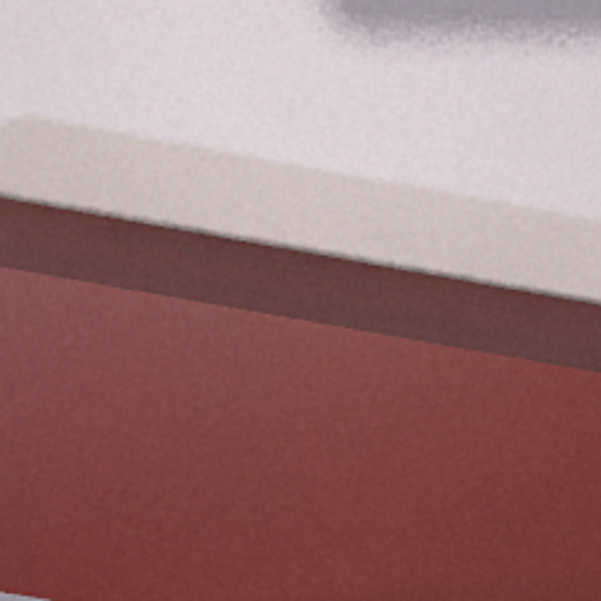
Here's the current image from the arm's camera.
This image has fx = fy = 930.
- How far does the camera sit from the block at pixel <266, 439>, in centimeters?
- about 9.8 centimeters
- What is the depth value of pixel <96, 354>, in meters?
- about 0.098 meters
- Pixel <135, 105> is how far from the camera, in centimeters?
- about 11.1 centimeters
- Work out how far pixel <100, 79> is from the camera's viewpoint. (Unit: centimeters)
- about 11.1 centimeters
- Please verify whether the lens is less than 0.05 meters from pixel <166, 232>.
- no
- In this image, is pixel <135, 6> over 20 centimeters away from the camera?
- no
